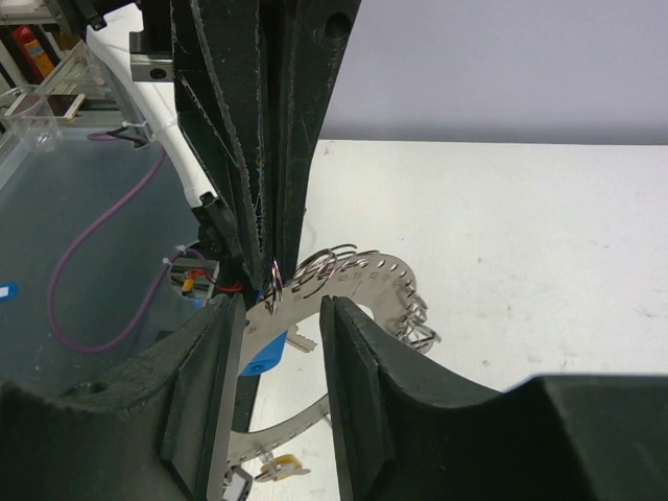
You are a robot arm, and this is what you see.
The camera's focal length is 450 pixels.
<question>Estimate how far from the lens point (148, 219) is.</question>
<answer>Roughly 64.7 centimetres.</answer>
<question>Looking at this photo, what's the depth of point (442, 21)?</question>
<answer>Looks like 59.5 centimetres.</answer>
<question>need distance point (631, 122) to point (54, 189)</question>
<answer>About 89.2 centimetres, straight-line.</answer>
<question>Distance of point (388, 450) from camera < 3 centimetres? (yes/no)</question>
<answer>No</answer>
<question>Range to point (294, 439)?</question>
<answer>It's roughly 45.1 centimetres from the lens.</answer>
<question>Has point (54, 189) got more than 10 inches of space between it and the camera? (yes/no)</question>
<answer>Yes</answer>
